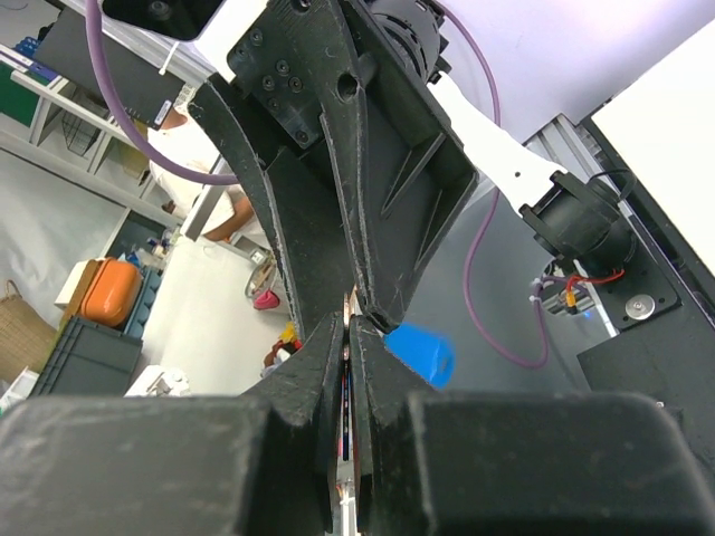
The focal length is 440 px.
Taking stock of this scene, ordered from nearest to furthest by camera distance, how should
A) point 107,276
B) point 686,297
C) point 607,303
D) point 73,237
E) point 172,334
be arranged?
point 686,297
point 607,303
point 107,276
point 172,334
point 73,237

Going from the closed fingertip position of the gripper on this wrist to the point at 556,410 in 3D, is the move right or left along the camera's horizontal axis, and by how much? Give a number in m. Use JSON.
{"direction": "right", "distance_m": 0.018}

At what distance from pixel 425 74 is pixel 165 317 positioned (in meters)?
2.355

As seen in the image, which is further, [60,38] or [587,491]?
[60,38]

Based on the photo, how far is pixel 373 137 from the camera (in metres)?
0.163

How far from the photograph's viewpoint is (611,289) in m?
0.516

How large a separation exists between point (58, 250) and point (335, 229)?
275.2cm

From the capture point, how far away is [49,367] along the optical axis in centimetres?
175.7

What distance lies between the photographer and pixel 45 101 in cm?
219.9

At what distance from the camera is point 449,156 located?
176 millimetres

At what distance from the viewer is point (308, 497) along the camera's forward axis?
0.062 metres

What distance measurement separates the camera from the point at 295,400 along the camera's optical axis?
75 mm

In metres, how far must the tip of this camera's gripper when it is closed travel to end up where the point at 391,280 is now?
0.021

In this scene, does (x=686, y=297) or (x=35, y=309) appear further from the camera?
(x=35, y=309)

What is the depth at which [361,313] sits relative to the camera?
14.8cm

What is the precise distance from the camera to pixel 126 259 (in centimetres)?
251.3

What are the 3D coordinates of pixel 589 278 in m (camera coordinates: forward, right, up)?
(0.536, 0.287, -0.015)

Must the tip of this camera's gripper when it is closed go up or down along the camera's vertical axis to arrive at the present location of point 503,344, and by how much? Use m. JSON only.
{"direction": "down", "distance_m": 0.091}

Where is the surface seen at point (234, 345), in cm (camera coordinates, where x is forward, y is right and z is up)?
(247.5, -68.2, -44.6)

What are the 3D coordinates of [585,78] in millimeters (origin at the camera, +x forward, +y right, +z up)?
(678, 359, 292)

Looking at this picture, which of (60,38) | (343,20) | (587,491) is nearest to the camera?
(587,491)

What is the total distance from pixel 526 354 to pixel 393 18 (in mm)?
474

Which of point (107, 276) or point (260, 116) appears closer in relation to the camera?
point (260, 116)

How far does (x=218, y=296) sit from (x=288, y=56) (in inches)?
101.43

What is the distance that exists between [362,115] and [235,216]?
130.7 centimetres

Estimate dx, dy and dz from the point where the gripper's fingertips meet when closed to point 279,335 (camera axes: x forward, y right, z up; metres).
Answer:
(2.561, -0.460, -0.407)

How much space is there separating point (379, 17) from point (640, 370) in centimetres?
44.1
